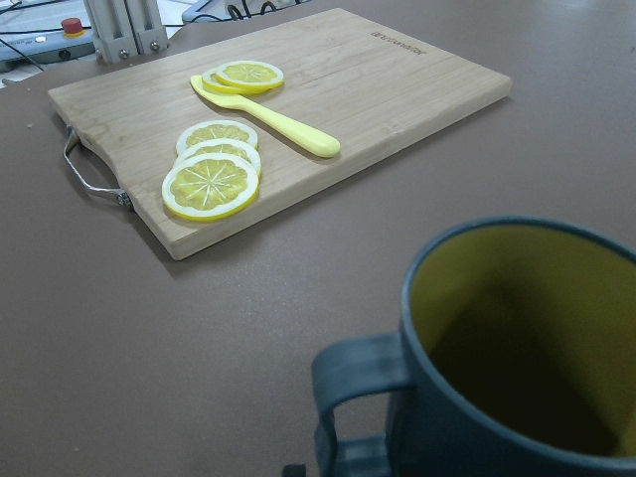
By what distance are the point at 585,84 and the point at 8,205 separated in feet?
1.605

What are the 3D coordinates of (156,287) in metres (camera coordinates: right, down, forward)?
(-0.091, 0.026, 0.259)

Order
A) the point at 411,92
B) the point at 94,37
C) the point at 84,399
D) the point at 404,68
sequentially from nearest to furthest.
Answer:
the point at 84,399 → the point at 411,92 → the point at 404,68 → the point at 94,37

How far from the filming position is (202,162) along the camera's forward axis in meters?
0.298

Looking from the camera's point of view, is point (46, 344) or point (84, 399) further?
point (46, 344)

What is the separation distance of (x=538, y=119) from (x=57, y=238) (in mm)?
373

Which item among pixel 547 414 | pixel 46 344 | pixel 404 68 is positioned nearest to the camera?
pixel 547 414

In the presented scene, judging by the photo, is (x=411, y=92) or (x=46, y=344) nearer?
(x=46, y=344)

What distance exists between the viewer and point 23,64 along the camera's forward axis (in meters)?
0.707

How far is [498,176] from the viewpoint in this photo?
0.329 meters

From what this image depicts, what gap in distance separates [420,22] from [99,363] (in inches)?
19.89

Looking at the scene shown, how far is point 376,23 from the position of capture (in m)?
0.501

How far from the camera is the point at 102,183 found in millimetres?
327

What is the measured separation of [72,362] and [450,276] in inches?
7.26

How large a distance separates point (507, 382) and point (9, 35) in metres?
0.864

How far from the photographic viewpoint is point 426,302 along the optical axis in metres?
0.158

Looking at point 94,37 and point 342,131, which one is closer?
point 342,131

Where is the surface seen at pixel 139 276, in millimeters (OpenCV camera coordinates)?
(-102, 20, 264)

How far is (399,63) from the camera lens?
16.85 inches

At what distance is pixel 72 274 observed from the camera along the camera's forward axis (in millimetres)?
266

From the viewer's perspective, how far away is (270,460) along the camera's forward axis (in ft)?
0.629

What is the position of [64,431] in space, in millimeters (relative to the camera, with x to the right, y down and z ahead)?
(-111, 83, 201)

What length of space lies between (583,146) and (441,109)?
0.368ft
